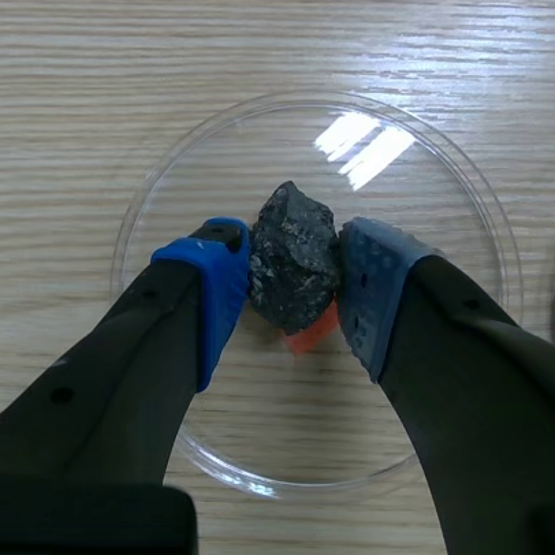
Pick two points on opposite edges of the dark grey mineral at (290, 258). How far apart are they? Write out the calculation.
Actual span ≈ 2.1 cm
Edges: (250, 258), (336, 258)
Apparent span = 336 − 250 = 86 px
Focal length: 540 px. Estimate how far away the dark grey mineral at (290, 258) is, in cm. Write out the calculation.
Distance from the camera = focal length × actual span ÷ apparent span = 540 × 2.1 ÷ 86 = 13.2 cm
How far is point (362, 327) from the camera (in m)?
0.124
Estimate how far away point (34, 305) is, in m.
0.130
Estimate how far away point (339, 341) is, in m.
0.129
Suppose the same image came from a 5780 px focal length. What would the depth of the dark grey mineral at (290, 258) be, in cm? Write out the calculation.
Distance from the camera = focal length × actual span ÷ apparent span = 5780 × 2.1 ÷ 86 = 141.1 cm
